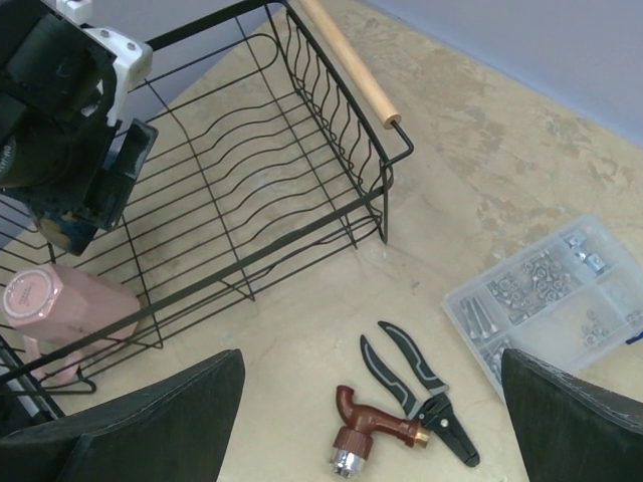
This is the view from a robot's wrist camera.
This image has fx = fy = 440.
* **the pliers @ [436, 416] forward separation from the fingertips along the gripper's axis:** 13.5 cm.
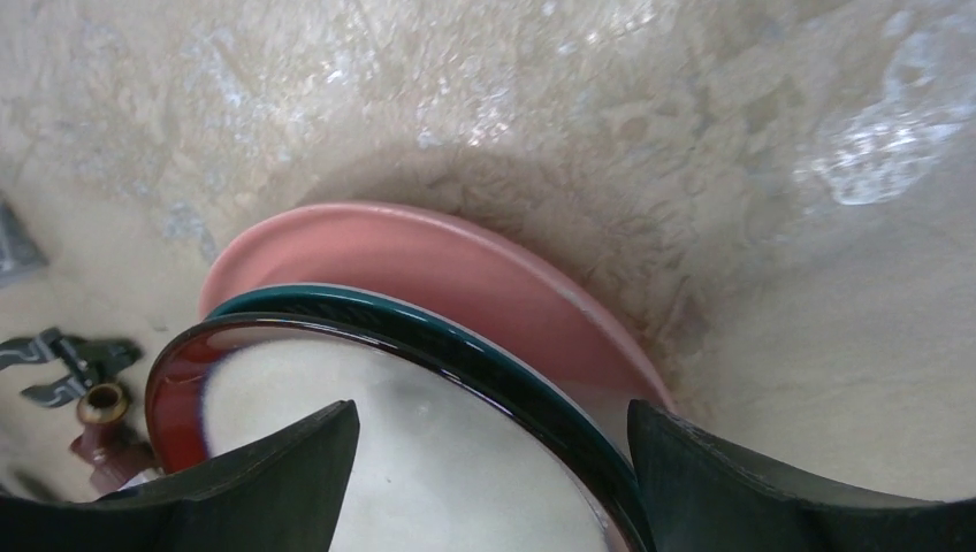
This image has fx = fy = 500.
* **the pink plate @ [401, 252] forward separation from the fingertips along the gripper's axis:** 4.2 cm.
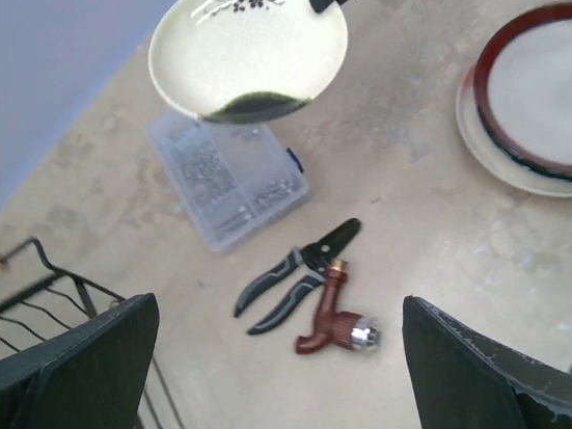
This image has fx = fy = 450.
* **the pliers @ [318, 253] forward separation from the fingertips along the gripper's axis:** 24.0 cm.
